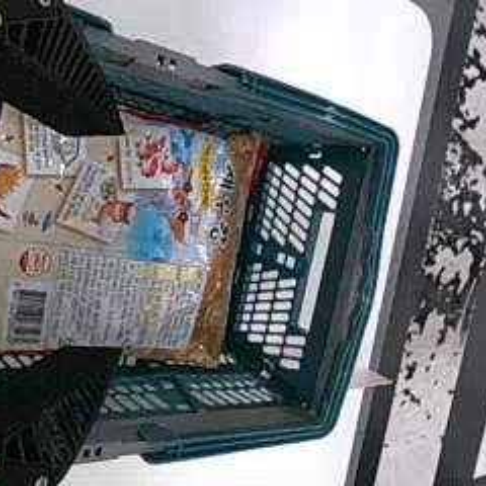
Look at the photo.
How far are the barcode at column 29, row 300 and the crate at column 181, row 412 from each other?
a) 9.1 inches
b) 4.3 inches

b

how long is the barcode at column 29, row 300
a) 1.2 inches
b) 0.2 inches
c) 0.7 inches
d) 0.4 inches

a

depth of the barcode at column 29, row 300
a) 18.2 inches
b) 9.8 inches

b

